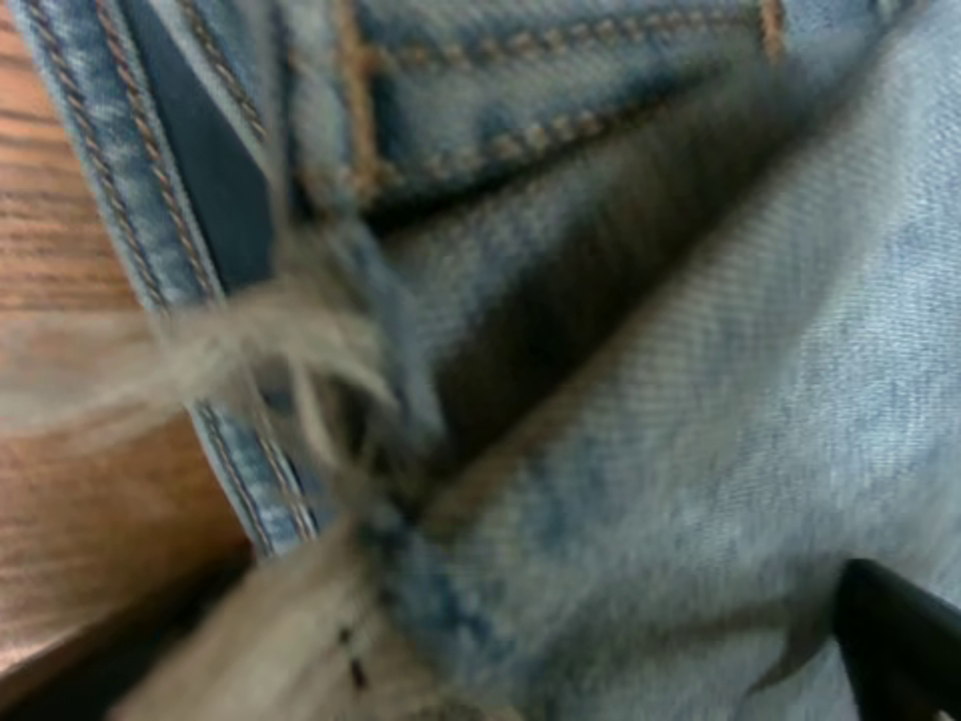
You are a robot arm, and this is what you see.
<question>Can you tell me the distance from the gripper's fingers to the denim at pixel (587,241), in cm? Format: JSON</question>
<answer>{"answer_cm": 5}</answer>
